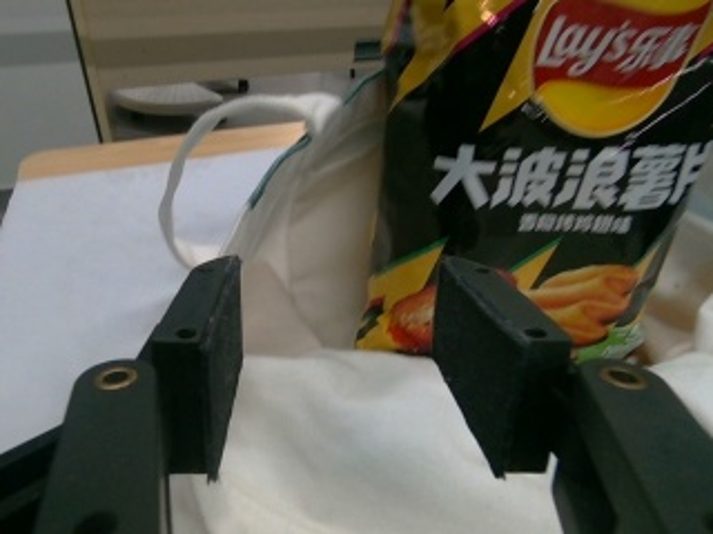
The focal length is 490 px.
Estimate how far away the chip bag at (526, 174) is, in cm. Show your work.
True size ≈ 11.6 cm
Endpoints: (384, 169), (693, 181)
Size in pixels = √((693 - 384)² + (181 - 169)²) = 309 px
Depth = focal length × true size / size in pixels = 490 × 11.6 / 309 = 18.4 cm
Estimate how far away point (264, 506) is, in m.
0.17
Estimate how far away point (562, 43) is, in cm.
16.3
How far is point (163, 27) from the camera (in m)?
1.30
